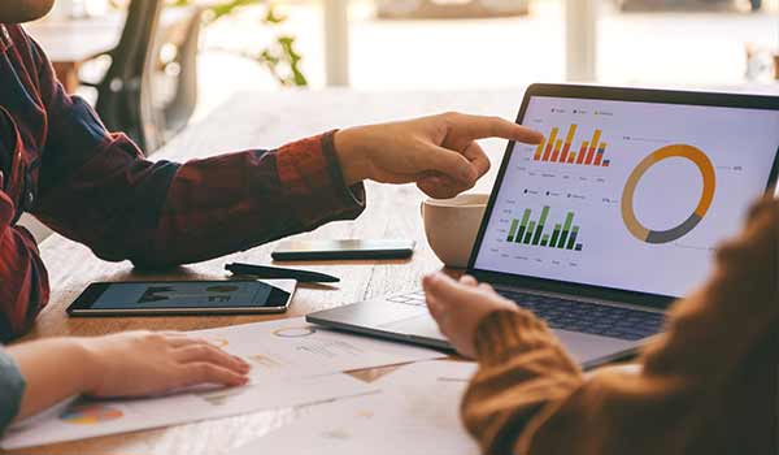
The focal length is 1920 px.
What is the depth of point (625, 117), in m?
1.75
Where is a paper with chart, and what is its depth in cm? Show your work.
Position in the image: (307, 349)
Edges: (192, 333), (442, 356)
Apparent span = sqrt((442 - 192)**2 + (356 - 333)**2) = 251 px
True span ~ 21.0 cm
Depth = focal length * true span / apparent span = 1920 * 21.0 / 251 = 160.6 cm
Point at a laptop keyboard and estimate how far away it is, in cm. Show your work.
Position in the image: (574, 313)
Edges: (390, 298), (660, 326)
Apparent span = sqrt((660 - 390)**2 + (326 - 298)**2) = 271 px
True span ~ 23.2 cm
Depth = focal length * true span / apparent span = 1920 * 23.2 / 271 = 164.4 cm
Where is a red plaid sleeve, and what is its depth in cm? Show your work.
Position in the image: (177, 193)
Edges: (42, 169), (358, 213)
Apparent span = sqrt((358 - 42)**2 + (213 - 169)**2) = 319 px
True span ~ 32.7 cm
Depth = focal length * true span / apparent span = 1920 * 32.7 / 319 = 196.8 cm
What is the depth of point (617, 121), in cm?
174.9
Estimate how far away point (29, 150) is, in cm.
190.4
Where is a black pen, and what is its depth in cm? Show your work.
Position in the image: (281, 273)
Edges: (225, 267), (339, 280)
Apparent span = sqrt((339 - 225)**2 + (280 - 267)**2) = 115 px
True span ~ 11.4 cm
Depth = focal length * true span / apparent span = 1920 * 11.4 / 115 = 190.3 cm
